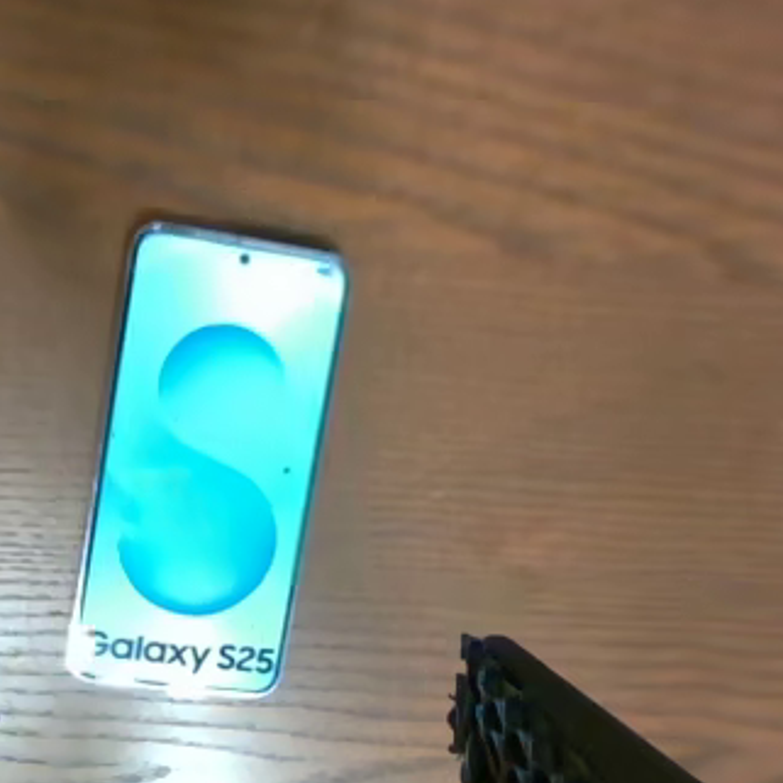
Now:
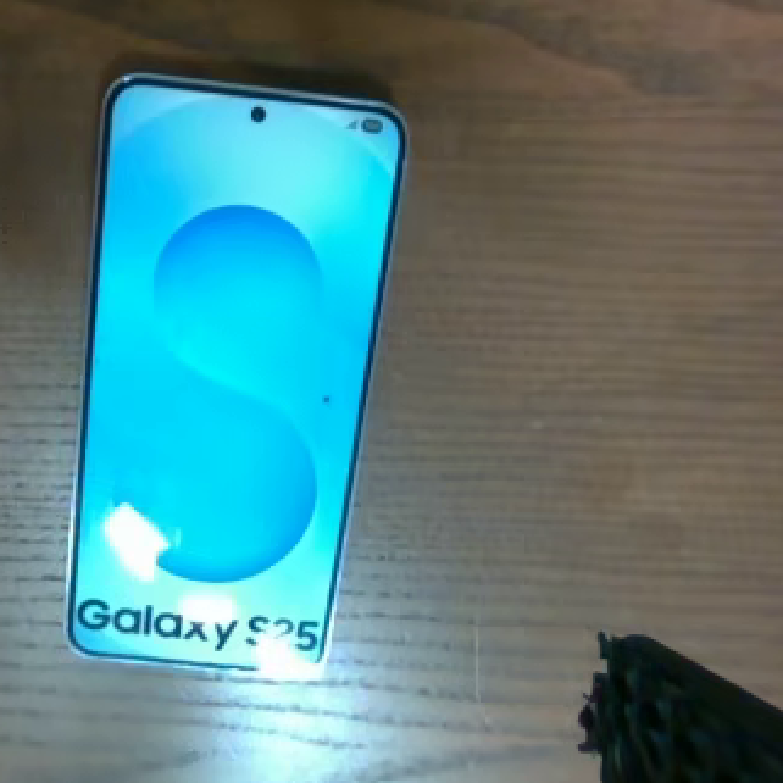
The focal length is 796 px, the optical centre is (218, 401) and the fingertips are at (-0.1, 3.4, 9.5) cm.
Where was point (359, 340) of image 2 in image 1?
[312, 426]
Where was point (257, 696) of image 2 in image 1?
[219, 716]
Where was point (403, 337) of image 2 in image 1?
[340, 425]
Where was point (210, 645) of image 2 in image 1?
[188, 669]
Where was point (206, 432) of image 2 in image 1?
[194, 494]
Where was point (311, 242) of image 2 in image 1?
[278, 353]
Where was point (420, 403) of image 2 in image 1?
[352, 477]
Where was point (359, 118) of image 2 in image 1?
[316, 265]
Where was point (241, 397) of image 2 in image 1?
[222, 466]
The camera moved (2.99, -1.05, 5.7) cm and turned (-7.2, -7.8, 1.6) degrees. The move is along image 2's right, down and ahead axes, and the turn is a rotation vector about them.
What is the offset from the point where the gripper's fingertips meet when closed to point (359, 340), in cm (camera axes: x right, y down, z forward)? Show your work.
Same point in image 1: (312, 426)
Lens distortion: small
Corrected for the turn = (312, 426) rotated by (7.2, 7.8, -1.6) degrees = (424, 321)
Shift in x = 424 - 359 = 65 px
Pixels from centre = 424 - 218 = 206 px
Depth = (focal length × move right - pixels from centre × move ahead) / shift = (796 × 2.99 - 206 × 5.7) / 65 = (2380.04 - 1174.2) / 65 = 1205.84 / 65 = 18.6 cm
Right of the camera = (x - centre x) × depth / focal length = (359 - 218) × 18.6 / 796 = 3.3 cm
Down from the camera = (y - centre y) × depth / focal length = (340 - 401) × 18.6 / 796 = -1.4 cm
Offset = (right, down, depth) - fingertips = (3.3, -1.4, 18.6) - (-0.1, 3.4, 9.5) = (3.4, -4.8, 9.1) cm
Between the fingers? no
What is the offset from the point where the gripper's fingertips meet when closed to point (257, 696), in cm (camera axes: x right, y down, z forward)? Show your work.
Same point in image 1: (219, 716)
Lens distortion: small
Corrected for the turn = (219, 716) rotated by (7.2, 7.8, -1.6) degrees = (333, 606)
Shift in y = 606 - 696 = -90 px
Pixels from centre = 606 - 401 = 205 px
Depth = (focal length × move down - pixels from centre × move ahead) / shift = (796 × (-1.05) - 205 × 5.7) / (-90) = (-835.8 - 1168.5) / (-90) = -2004.3 / (-90) = 22.3 cm
Right of the camera = (x - centre x) × depth / focal length = (257 - 218) × 22.3 / 796 = 1.1 cm
Down from the camera = (y - centre y) × depth / focal length = (696 - 401) × 22.3 / 796 = 8.3 cm
Offset = (right, down, depth) - fingertips = (1.1, 8.3, 22.3) - (-0.1, 3.4, 9.5) = (1.2, 4.9, 12.8) cm
Between the fingers? no
